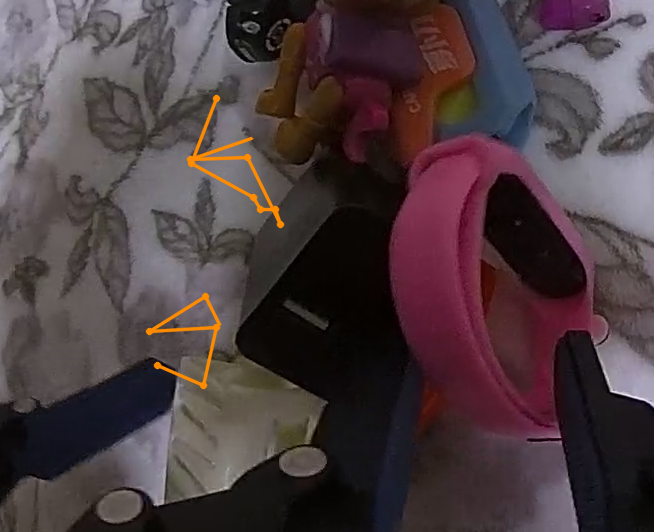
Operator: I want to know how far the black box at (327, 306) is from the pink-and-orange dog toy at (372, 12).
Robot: approximately 3 in
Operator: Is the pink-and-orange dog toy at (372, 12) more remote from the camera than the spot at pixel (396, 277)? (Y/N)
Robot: Y
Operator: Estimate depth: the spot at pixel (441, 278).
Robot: approximately 4 in
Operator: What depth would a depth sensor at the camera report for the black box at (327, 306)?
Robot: approximately 5 in
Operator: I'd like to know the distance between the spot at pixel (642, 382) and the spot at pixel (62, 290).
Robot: approximately 8 in
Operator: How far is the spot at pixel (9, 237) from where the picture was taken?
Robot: approximately 11 in
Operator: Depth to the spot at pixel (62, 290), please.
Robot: approximately 9 in
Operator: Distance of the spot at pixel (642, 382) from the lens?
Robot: approximately 5 in
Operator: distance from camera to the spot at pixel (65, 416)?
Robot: approximately 6 in
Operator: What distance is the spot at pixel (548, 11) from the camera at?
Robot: approximately 6 in
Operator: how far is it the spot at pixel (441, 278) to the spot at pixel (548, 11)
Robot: approximately 4 in
